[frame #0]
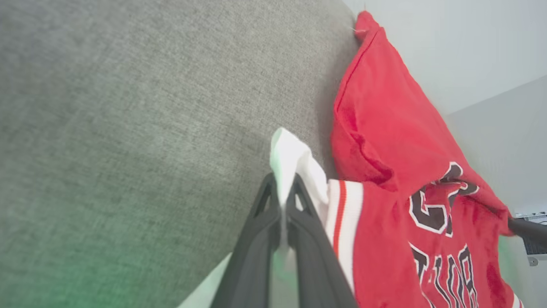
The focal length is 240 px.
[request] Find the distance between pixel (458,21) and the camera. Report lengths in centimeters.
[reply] Approx. 43.6 cm.
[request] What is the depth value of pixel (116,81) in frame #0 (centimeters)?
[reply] Approx. 10.7 cm.
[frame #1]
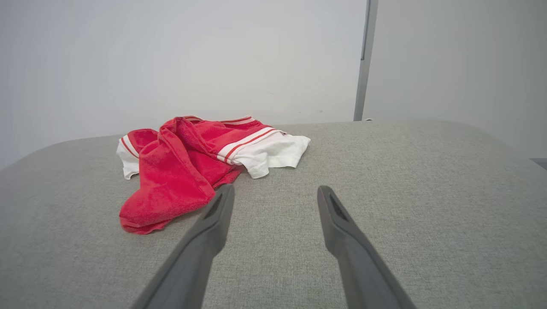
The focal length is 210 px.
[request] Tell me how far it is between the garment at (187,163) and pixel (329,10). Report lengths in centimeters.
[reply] Approx. 54.2 cm.
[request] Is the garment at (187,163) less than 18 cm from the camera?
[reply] Nope.
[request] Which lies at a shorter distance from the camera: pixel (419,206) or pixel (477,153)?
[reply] Pixel (419,206).
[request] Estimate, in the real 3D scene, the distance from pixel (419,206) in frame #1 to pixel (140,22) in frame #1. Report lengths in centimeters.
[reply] Approx. 75.6 cm.
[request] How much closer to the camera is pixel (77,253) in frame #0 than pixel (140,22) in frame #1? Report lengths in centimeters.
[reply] 48.3 cm.
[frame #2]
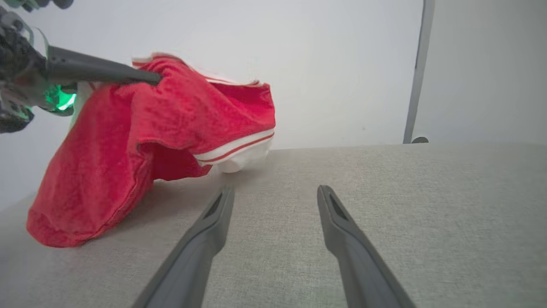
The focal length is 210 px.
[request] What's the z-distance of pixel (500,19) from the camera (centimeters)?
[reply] Approx. 42.1 cm.
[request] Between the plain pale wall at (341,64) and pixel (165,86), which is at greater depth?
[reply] The plain pale wall at (341,64).
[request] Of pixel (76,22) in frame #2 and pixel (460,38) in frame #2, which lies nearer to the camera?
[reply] Pixel (460,38) in frame #2.
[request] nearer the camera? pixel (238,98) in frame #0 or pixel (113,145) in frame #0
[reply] Pixel (113,145) in frame #0.
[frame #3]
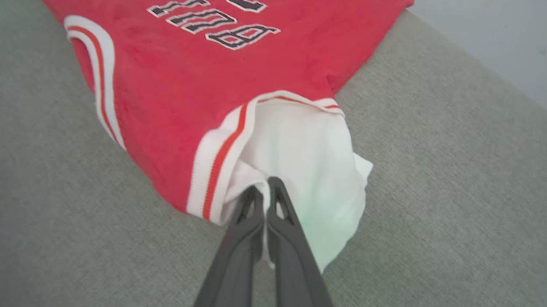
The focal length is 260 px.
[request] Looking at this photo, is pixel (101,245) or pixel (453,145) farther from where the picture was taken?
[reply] Pixel (453,145).
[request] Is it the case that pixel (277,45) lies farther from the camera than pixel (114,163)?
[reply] Yep.
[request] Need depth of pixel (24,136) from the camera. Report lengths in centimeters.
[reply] Approx. 20.6 cm.
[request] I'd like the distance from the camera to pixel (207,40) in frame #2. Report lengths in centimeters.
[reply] Approx. 54.2 cm.
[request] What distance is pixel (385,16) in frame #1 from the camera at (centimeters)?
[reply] Approx. 53.6 cm.
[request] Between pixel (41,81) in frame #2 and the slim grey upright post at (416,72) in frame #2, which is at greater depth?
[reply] The slim grey upright post at (416,72) in frame #2.
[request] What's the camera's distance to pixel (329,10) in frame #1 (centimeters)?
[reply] Approx. 54.0 cm.
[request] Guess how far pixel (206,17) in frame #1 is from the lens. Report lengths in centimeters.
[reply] Approx. 56.1 cm.
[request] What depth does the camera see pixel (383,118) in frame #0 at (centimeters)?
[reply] Approx. 17.5 cm.
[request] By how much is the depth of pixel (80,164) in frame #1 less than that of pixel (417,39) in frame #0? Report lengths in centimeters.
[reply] 8.4 cm.
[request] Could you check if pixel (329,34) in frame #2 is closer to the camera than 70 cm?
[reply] Yep.
